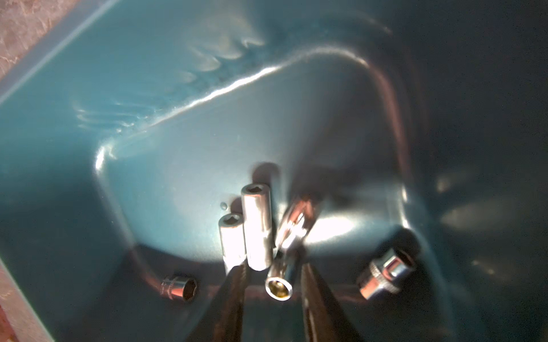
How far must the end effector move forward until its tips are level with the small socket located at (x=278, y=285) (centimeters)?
0.7 cm.
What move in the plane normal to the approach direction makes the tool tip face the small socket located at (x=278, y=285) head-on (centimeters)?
Right: 0.4 cm, down: 1.7 cm.
